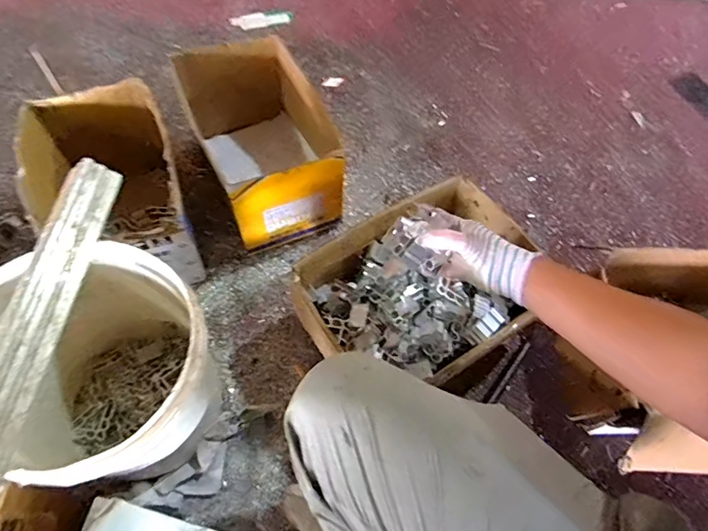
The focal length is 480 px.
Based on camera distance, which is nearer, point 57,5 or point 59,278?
point 59,278

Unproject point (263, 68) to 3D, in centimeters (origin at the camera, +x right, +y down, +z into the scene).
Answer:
(-19.7, -42.8, 104.4)

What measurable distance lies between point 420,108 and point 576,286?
83.8cm

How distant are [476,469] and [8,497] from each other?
59.4 centimetres

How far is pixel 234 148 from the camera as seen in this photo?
1.101 metres

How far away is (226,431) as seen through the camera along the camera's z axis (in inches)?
32.36

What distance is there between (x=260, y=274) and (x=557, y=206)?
70.8 centimetres

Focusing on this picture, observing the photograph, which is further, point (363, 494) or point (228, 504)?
point (228, 504)

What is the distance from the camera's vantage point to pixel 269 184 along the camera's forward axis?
83.1 centimetres

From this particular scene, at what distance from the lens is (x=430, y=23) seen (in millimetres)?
1402

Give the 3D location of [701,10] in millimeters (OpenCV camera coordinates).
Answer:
(1090, -801, 1493)

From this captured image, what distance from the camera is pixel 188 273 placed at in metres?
0.943

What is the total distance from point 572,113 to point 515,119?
16.5 centimetres

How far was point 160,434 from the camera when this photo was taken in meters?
0.584

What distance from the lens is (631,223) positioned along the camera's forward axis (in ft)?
3.647

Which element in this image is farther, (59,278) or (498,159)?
(498,159)

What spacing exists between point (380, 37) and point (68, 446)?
1232 millimetres

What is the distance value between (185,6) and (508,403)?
1.383 metres

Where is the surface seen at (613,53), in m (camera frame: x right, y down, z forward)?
(0.758, -0.619, 1.390)

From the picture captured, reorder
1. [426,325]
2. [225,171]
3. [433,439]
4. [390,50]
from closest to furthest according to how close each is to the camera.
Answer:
[433,439] → [426,325] → [225,171] → [390,50]

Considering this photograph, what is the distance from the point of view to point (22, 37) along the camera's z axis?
131.4 cm

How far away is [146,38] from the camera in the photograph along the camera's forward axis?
1329 millimetres

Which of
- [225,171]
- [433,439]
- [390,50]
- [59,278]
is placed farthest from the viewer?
[390,50]
